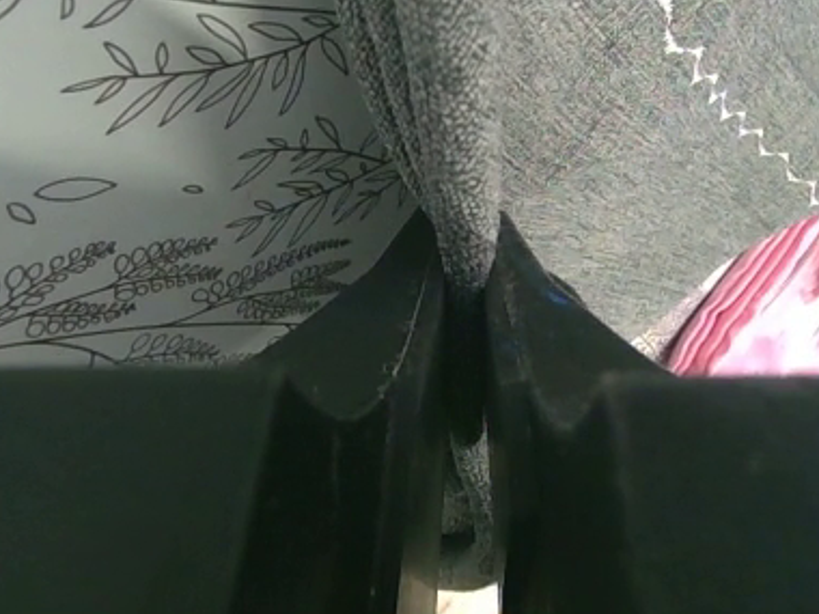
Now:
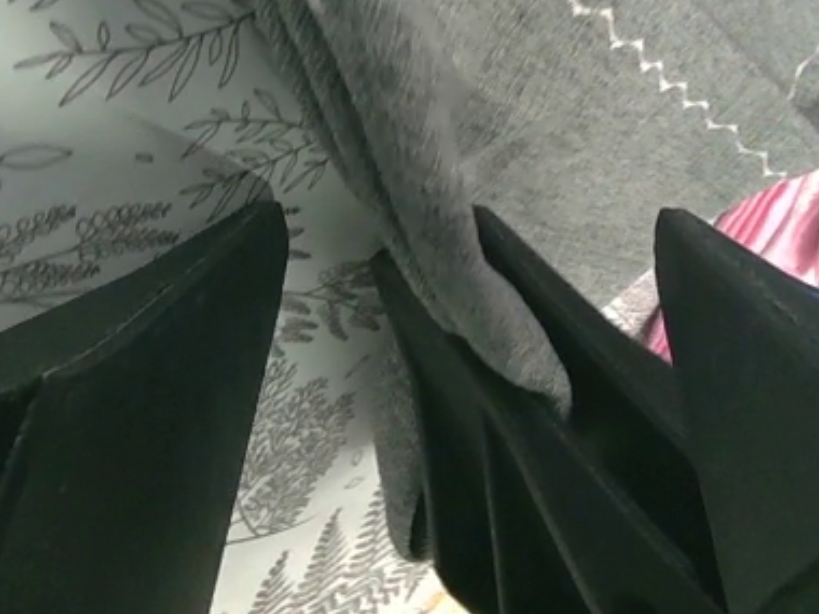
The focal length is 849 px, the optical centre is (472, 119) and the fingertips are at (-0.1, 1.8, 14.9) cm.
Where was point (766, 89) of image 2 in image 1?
out of view
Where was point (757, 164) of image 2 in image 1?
[805, 193]
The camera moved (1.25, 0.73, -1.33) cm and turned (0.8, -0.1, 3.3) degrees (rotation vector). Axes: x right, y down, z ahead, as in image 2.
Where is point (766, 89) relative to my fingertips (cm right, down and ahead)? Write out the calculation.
Match in image 1: out of view, so can't triangulate
Estimated depth ≈ 29.1 cm
Right of the camera = (x - centre x) * depth / focal length = (766 - 472) * 29.1 / 849 = 10.1 cm
Down from the camera = (y - centre y) * depth / focal length = (89 - 119) * 29.1 / 849 = -1.0 cm
Offset = (right, down, depth) - fingertips = (10.1, -1.0, 29.1) - (-0.1, 1.8, 14.9) = (10.2, -2.8, 14.2) cm
Is that point where the fingertips would close? no
